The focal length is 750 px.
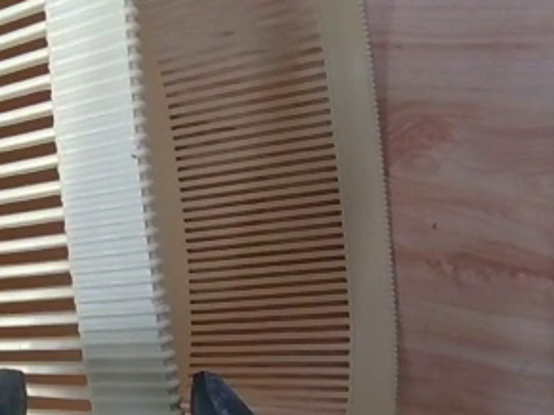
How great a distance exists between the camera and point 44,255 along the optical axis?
14.5cm

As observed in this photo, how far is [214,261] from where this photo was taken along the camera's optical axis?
0.39m

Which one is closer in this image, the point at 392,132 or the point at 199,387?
the point at 199,387

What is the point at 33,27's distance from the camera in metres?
0.14

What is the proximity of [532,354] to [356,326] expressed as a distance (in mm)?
78

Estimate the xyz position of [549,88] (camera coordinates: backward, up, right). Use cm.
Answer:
(-36.2, 5.1, 11.8)

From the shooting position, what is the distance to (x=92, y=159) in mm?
139

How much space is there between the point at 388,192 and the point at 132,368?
0.832 ft

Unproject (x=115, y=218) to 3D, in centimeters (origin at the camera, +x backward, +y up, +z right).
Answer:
(-13.7, -0.2, -3.0)

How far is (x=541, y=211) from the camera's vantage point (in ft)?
1.17

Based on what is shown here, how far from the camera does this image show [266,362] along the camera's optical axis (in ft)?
1.24

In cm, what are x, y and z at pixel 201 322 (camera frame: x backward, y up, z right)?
(-38.6, -6.0, -3.9)

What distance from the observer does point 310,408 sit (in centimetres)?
37.2

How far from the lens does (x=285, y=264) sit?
0.38 metres

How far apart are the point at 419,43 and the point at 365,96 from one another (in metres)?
0.03

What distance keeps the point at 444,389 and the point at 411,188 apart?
96mm

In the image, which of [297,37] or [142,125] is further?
[297,37]

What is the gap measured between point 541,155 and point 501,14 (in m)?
0.07

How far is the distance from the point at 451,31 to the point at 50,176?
0.888 feet

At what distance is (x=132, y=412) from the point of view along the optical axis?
13.8cm

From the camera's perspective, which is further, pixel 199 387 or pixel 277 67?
pixel 277 67
